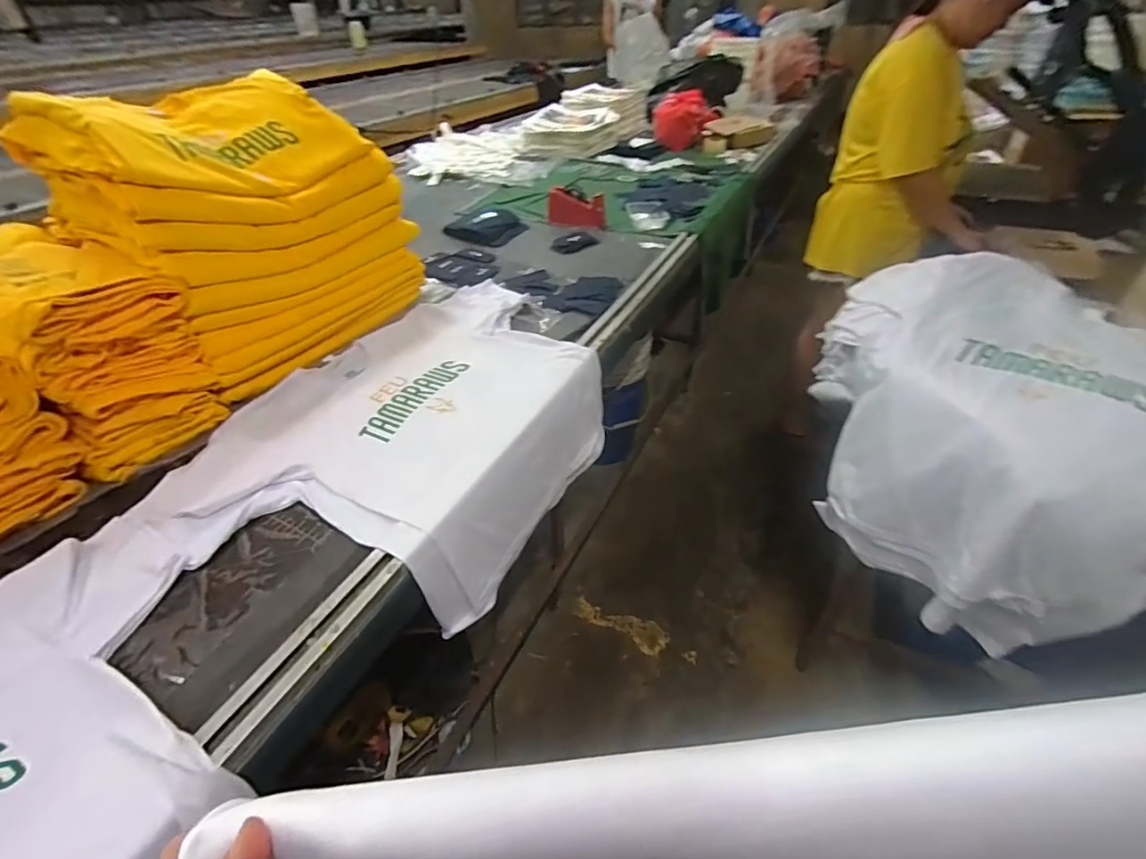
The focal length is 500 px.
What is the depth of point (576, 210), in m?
1.643
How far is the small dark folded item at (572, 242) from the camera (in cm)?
157.8
